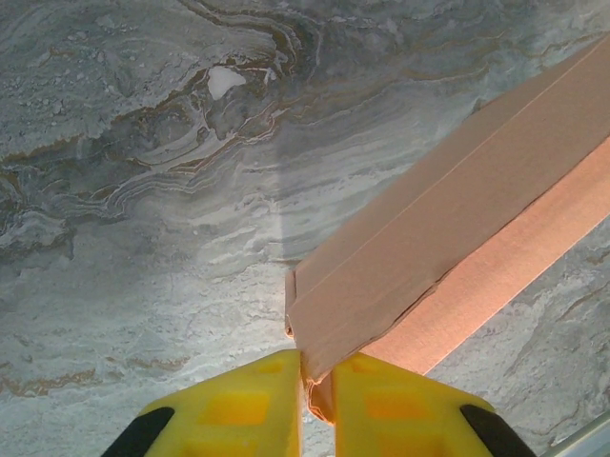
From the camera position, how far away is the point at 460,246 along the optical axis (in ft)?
0.319

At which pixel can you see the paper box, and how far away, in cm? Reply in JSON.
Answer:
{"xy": [448, 228], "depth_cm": 10.3}

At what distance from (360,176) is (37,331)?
0.683 ft

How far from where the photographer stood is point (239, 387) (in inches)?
2.77

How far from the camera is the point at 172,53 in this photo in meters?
0.216

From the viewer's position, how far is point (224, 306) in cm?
21.8

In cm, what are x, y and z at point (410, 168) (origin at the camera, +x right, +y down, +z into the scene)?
(5.5, -3.3, 20.4)

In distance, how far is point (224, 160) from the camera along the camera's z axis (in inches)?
8.56

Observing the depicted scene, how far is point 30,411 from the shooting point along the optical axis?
0.214m

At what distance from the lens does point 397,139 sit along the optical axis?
22.1 cm

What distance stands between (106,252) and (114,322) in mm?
41

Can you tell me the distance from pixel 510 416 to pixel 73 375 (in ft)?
0.851

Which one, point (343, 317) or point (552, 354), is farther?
point (552, 354)

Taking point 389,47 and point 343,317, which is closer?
point 343,317

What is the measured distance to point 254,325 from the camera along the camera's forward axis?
0.218 meters

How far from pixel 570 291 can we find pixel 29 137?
0.333 meters

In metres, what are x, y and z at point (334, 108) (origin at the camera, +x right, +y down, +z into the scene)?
(0.014, -0.071, 0.220)
